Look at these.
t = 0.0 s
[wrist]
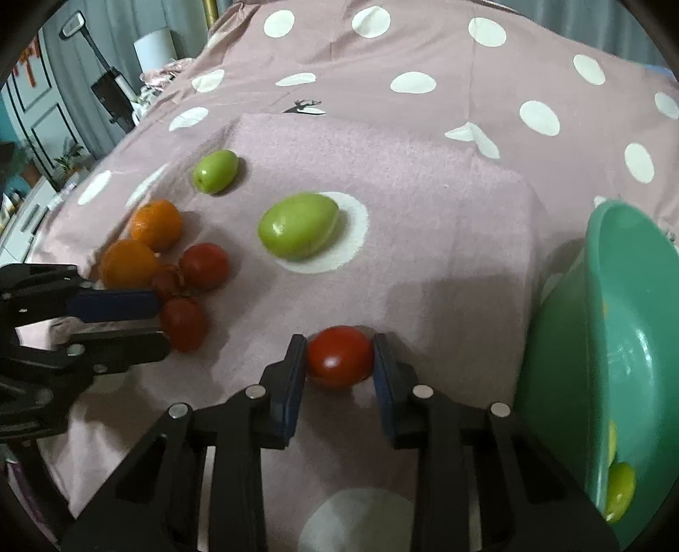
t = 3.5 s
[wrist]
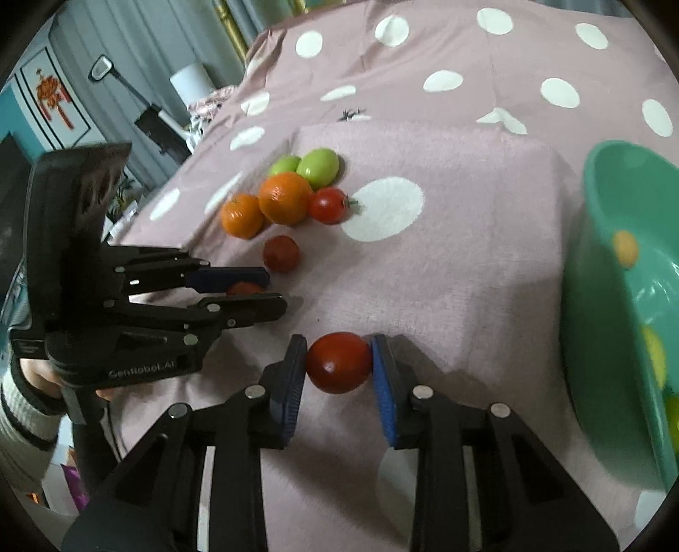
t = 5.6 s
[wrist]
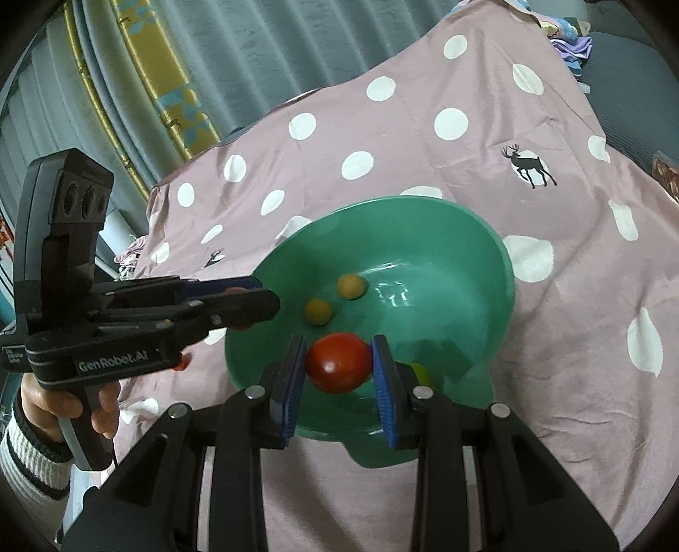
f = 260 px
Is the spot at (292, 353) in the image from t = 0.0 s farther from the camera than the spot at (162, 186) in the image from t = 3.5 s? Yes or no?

No

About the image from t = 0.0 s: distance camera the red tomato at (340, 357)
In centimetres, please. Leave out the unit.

10.2

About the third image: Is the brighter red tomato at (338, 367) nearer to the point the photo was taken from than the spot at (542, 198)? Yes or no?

Yes

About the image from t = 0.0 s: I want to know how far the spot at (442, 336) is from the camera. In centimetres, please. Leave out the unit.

10.9

